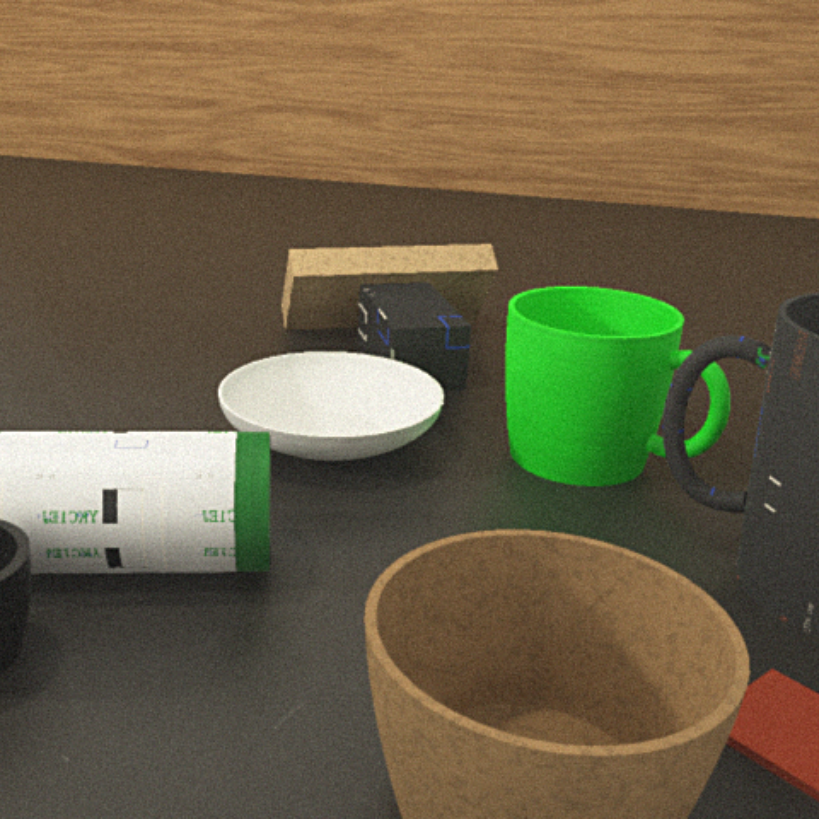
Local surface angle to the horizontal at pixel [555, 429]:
83°
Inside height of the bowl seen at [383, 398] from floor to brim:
28 millimetres
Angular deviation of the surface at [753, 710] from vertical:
90°
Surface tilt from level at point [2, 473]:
39°
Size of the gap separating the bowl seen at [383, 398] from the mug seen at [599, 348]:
36 millimetres
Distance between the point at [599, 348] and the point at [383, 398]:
159 millimetres
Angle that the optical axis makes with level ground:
23°
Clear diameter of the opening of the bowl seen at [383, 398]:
128 millimetres
